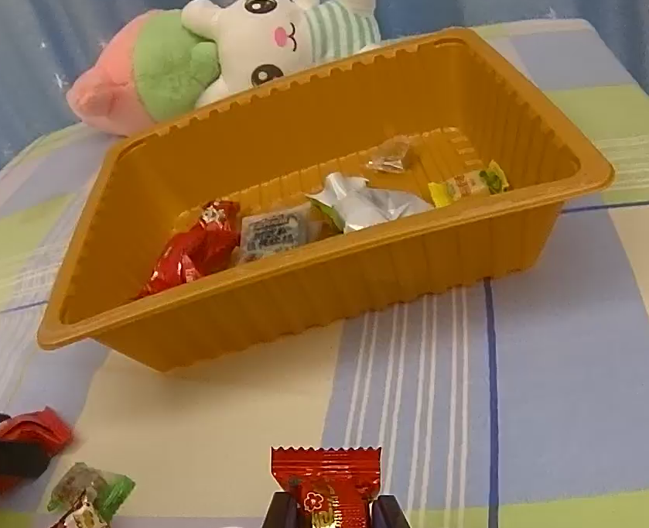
Compute the depth of pixel column 102, row 365 in camera coordinates. Round it.
=> about 32cm
How far from the camera would you say pixel column 196, row 235 is? Round it.
=> about 34cm
distance pixel column 403, row 243 and pixel column 599, row 66
Round it.
=> about 35cm
What's the depth of pixel column 91, row 366 in this frame? Round it.
=> about 33cm
What's the camera depth reading for pixel column 409, row 245? Round it.
=> about 25cm
Determine whether pixel column 403, row 243 is located at a distance greater than 10cm from the camera. True or false?
=> true
Does pixel column 599, row 66 sit beyond the 20cm mark from the camera? True or false?
=> true
